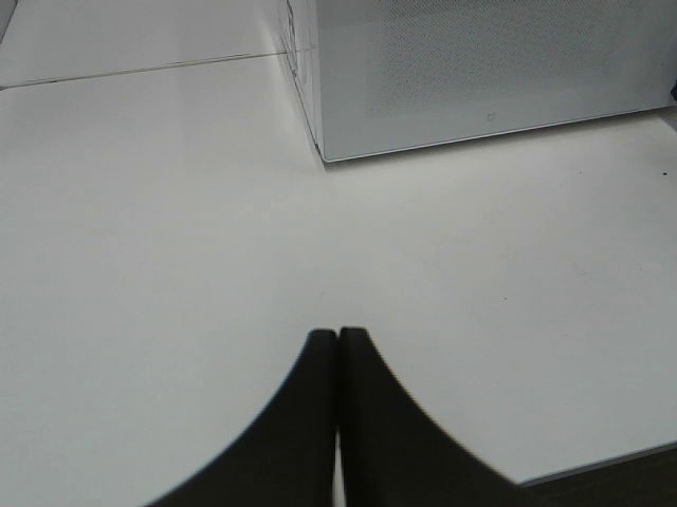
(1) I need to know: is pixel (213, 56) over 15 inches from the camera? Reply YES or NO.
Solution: YES.
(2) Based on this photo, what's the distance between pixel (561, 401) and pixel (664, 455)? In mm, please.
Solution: 68
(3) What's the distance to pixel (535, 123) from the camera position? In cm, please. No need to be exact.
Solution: 55
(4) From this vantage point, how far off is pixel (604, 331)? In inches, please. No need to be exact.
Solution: 16
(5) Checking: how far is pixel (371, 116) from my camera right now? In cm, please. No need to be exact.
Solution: 50
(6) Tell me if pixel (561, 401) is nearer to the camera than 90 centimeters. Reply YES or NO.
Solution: YES.
